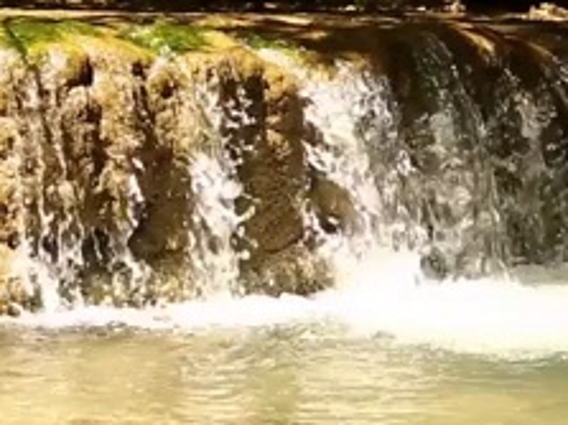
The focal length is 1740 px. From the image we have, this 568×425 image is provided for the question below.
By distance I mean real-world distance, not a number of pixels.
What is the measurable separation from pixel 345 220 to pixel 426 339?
1563mm

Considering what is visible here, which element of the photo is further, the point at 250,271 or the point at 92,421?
the point at 250,271

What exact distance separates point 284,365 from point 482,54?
10.3 ft

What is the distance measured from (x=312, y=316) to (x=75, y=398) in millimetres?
1851

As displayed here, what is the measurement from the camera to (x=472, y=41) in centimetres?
883

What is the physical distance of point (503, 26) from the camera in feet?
31.4

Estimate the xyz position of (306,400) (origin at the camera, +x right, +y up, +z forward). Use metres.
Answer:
(0.07, -0.59, 5.49)

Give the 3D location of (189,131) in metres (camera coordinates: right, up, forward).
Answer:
(-0.43, 0.37, 7.83)

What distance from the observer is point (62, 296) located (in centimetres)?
737

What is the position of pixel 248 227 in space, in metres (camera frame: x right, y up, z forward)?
(-0.16, -0.07, 7.86)

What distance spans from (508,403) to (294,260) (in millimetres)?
2534

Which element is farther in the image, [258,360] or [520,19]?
[520,19]

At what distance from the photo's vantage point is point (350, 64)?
8.31m

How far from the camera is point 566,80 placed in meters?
9.05

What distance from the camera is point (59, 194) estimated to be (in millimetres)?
7523

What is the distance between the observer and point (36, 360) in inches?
243

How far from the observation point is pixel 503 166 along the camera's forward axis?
8.71 m

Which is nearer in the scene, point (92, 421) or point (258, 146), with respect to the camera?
point (92, 421)

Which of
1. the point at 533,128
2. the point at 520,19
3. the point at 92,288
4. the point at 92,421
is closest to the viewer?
the point at 92,421

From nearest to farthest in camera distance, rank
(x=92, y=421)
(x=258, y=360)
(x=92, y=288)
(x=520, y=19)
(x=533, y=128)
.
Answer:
1. (x=92, y=421)
2. (x=258, y=360)
3. (x=92, y=288)
4. (x=533, y=128)
5. (x=520, y=19)

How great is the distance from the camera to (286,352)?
20.9ft

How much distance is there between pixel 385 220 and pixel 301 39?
979mm

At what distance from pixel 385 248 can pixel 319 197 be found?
1.31 feet
